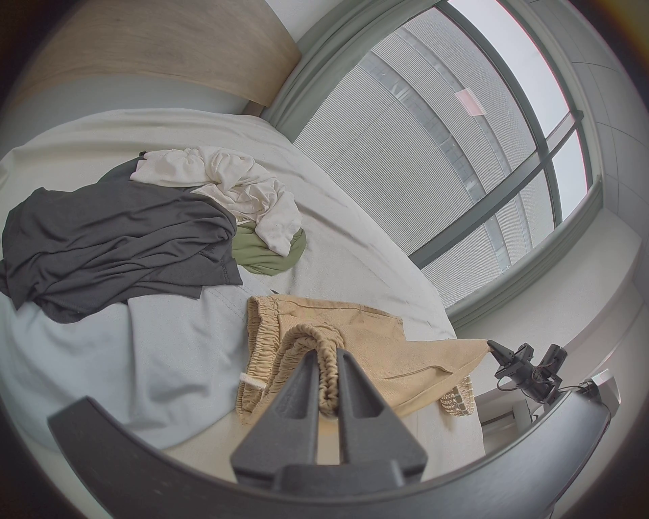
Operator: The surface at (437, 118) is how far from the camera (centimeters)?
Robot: 82.9
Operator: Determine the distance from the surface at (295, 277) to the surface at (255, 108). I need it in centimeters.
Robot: 111.0
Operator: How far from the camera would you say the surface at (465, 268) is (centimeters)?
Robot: 130.9
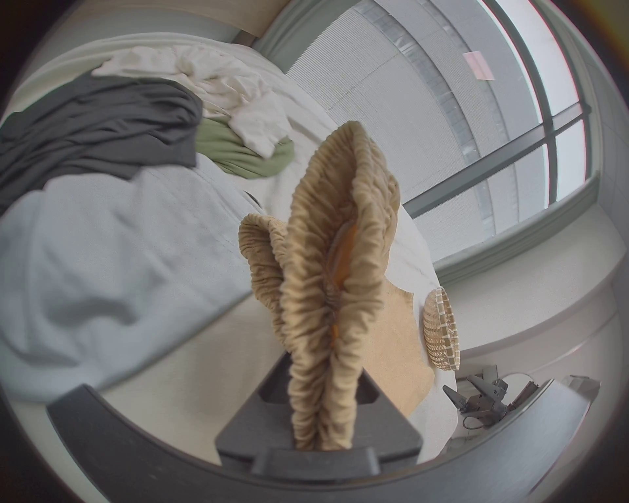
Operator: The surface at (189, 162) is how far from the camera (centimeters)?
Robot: 11.2
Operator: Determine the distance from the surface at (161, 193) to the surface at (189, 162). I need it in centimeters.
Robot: 3.8
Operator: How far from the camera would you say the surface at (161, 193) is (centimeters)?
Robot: 9.4
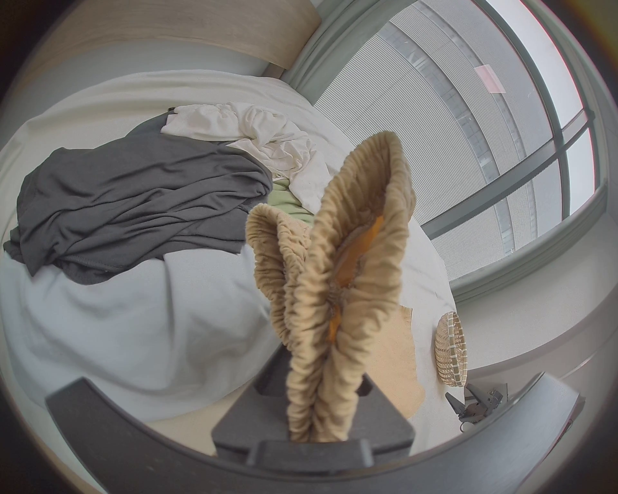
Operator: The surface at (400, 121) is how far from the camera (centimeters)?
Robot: 82.5
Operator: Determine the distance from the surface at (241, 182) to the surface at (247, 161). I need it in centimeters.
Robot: 3.4
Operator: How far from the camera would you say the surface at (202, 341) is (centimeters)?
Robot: 10.4
